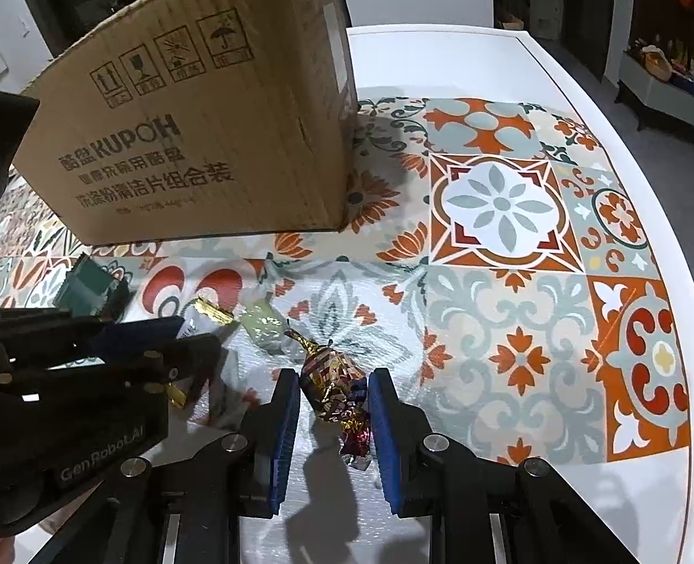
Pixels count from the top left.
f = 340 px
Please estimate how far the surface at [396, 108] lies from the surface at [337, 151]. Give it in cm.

13.0 cm.

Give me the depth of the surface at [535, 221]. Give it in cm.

17.8 cm.

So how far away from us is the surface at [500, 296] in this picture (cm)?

15.7 cm.

